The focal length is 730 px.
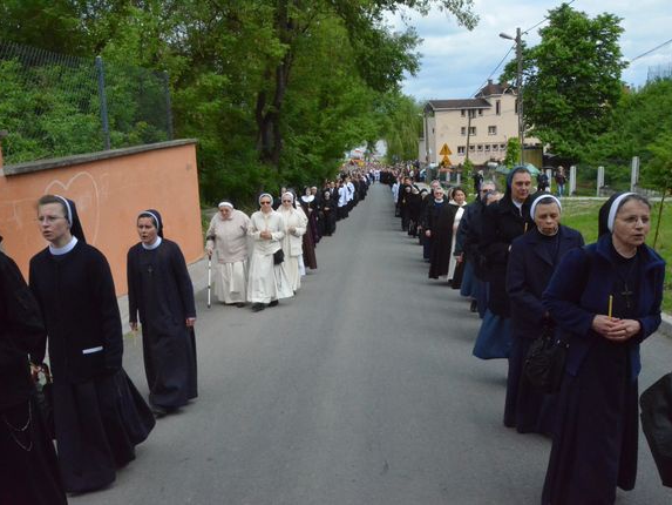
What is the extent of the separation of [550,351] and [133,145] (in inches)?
451

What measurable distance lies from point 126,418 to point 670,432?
3.67 metres

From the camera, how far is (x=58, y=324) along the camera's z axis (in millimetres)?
4752

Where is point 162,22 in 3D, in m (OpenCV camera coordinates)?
(-4.62, -6.10, 19.43)

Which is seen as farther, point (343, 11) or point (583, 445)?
point (343, 11)

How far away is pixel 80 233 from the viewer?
15.8ft

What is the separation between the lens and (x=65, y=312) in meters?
4.73

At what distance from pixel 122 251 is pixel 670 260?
10.1 m

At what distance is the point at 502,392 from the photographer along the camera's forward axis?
7.09 m

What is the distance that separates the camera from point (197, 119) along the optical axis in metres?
20.3

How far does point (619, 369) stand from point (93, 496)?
3.44 metres

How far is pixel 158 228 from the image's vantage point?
6608 millimetres

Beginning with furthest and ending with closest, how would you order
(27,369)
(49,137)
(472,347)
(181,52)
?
(181,52) → (49,137) → (472,347) → (27,369)

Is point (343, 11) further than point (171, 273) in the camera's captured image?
Yes

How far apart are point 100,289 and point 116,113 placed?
9750 mm

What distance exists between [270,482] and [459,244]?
24.5 feet

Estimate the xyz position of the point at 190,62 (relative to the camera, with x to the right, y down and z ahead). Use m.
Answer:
(-4.22, -5.49, 21.18)

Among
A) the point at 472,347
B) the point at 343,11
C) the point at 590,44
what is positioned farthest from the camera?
the point at 590,44

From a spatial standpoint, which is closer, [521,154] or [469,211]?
[469,211]

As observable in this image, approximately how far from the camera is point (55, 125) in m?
11.3

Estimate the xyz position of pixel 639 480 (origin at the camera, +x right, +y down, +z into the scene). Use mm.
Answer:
(2054, 1543, 5000)

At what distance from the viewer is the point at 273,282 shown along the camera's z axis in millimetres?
11983

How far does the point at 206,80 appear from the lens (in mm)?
19424
